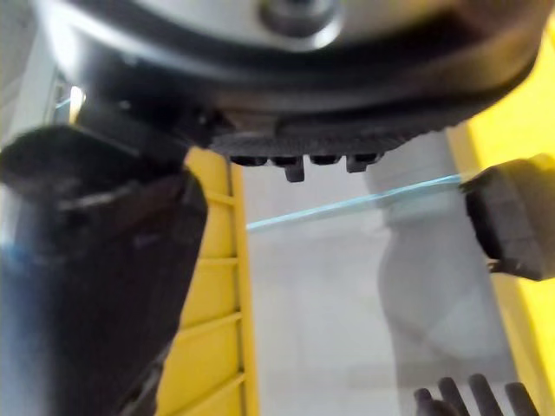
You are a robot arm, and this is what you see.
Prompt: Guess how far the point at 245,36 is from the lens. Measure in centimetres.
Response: 4.7

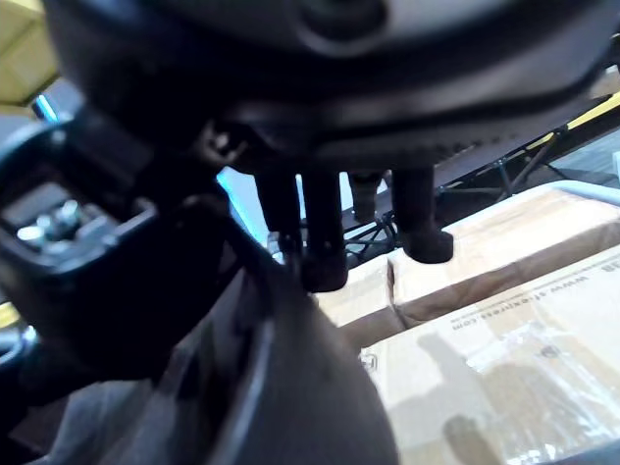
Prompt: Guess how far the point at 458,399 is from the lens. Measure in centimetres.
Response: 17.4

